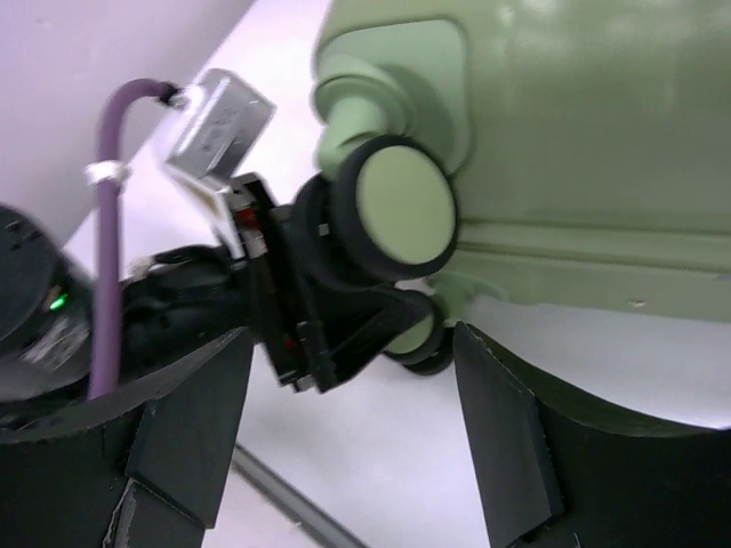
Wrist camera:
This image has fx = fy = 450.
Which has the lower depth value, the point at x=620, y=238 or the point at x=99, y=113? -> point at x=620, y=238
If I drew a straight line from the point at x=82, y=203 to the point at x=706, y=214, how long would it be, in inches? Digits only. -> 27.3
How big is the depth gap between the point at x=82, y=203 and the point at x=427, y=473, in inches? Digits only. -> 11.8
